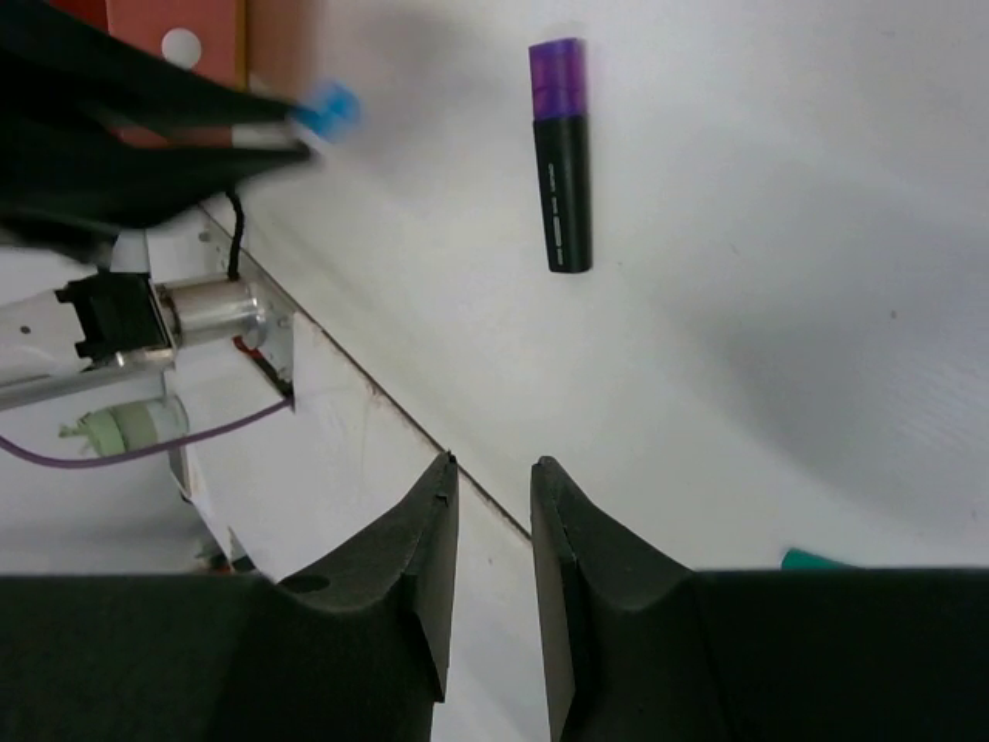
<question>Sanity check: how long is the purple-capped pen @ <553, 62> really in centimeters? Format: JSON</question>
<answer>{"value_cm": 10.3}</answer>
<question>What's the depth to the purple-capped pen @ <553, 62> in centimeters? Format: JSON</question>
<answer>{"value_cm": 27.0}</answer>
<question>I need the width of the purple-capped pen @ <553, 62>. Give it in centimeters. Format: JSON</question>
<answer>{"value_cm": 2.4}</answer>
